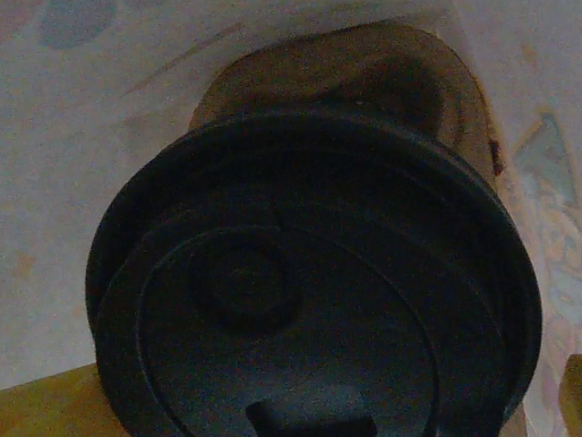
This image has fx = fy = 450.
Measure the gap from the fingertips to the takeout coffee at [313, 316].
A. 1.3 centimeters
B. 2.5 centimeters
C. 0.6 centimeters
B
